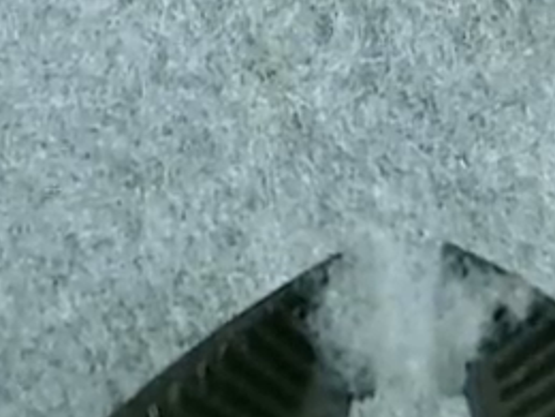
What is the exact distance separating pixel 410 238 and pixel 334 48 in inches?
1.27

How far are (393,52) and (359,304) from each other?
0.147 feet

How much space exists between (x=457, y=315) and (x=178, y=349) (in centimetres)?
5.4

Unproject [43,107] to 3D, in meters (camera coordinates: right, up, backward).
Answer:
(-0.038, 0.017, -0.168)

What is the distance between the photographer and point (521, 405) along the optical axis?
0.331ft

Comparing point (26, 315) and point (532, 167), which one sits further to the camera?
point (26, 315)

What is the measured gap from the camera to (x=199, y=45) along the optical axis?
0.518 feet

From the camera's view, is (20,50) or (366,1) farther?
(20,50)

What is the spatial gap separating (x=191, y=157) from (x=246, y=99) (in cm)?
1.3

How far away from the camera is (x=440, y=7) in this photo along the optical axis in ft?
0.468

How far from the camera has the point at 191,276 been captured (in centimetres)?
15.5

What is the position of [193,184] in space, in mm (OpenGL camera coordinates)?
(-13, 4, -156)

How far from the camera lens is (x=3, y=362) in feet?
0.545

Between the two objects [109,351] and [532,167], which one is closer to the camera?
[532,167]

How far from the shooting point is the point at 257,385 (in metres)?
0.108

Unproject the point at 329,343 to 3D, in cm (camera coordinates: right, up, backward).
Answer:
(0.6, -1.6, -11.7)

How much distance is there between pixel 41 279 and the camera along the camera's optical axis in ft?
0.541

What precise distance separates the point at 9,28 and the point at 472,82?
81 millimetres

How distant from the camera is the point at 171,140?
158 mm

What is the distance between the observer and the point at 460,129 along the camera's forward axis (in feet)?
0.460

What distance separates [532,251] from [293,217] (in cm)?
3.7
